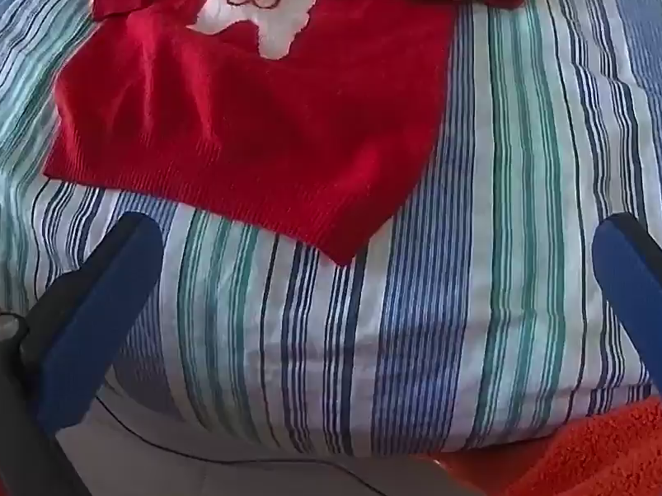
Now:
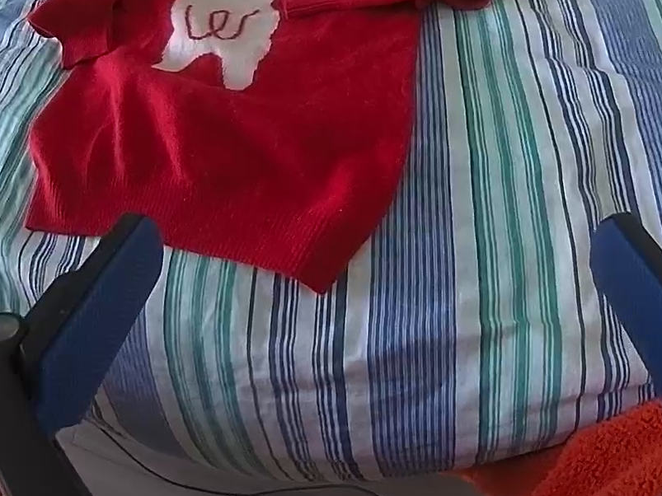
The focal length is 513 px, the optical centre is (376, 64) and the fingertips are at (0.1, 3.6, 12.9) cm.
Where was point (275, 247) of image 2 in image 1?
[298, 216]
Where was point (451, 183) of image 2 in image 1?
[474, 172]
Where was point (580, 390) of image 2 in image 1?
[576, 384]
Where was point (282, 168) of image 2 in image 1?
[311, 141]
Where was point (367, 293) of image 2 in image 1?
[384, 270]
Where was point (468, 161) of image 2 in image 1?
[492, 153]
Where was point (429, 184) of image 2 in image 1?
[453, 171]
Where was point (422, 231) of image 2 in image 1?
[443, 215]
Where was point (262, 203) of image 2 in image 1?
[289, 172]
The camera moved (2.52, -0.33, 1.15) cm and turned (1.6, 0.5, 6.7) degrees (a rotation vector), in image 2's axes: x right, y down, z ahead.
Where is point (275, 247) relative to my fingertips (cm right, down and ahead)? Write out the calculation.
In image 1: (298, 216)
Lens distortion: too large to triangulate
Estimated depth ≈ 33.3 cm
Right of the camera ≈ -7.0 cm
Down from the camera ≈ 12.6 cm
From the fingertips = (right, down, depth) − fingertips = (-7.0, 12.6, 33.3) − (0.1, 3.6, 12.9) = (-7.1, 9.0, 20.4) cm
Between the fingers? no
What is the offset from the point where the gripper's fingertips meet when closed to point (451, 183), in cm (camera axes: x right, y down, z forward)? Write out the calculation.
In image 1: (474, 172)
Lens distortion: small
Corrected for the turn = (474, 172) rotated by (-1.6, -0.5, -6.7) degrees = (483, 175)
Shift in x = 483 − 451 = 32 px
Pixels from centre = 483 − 376 = 107 px
Depth = (focal length × move right − pixels from centre × move ahead) ÷ shift = (513 × 2.52 − 107 × 1.15) ÷ 32 = (1292.76 − 123.05) ÷ 32 = 1169.71 ÷ 32 = 36.6 cm
Right of the camera ≈ 5.5 cm
Down from the camera ≈ 8.7 cm
From the fingertips = (right, down, depth) − fingertips = (5.5, 8.7, 36.6) − (0.1, 3.6, 12.9) = (5.4, 5.1, 23.7) cm
Between the fingers? no
